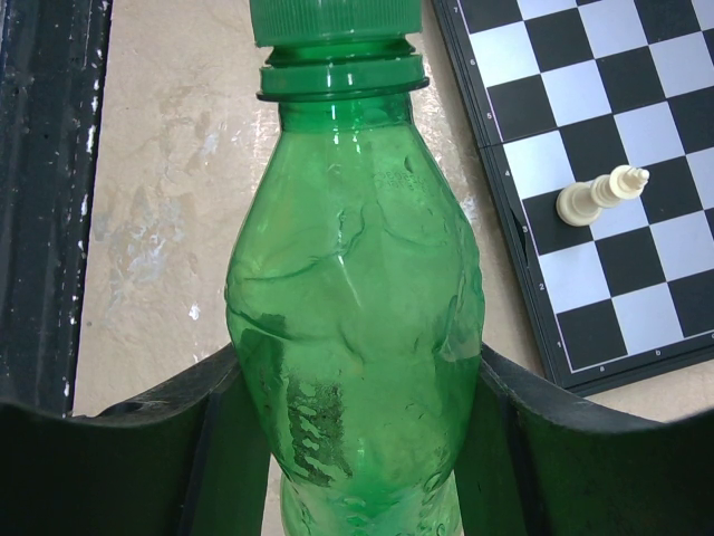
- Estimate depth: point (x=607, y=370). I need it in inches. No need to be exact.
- 10 in
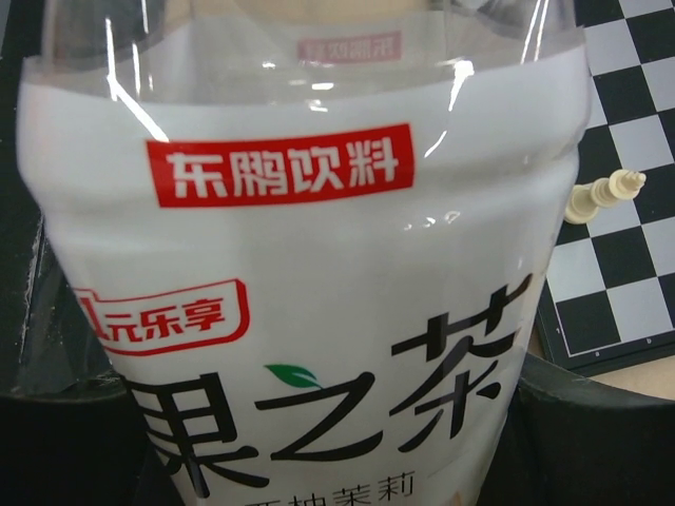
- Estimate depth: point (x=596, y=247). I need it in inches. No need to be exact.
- 11 in
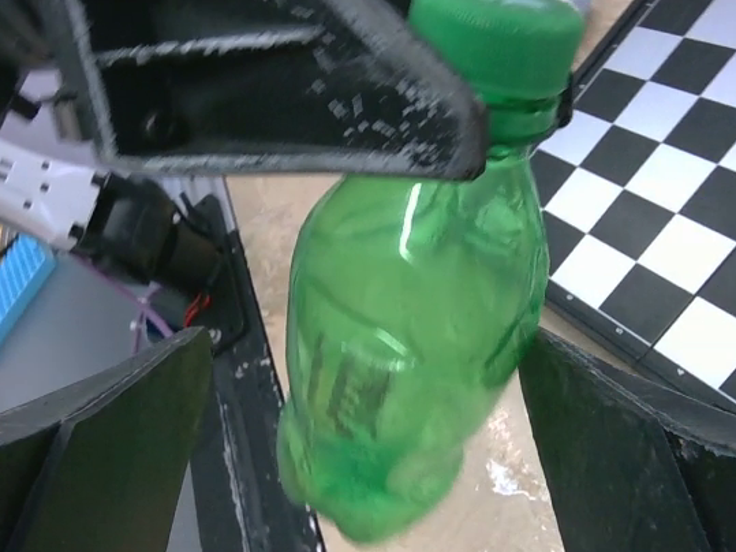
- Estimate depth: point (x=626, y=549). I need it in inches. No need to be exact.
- 3 in
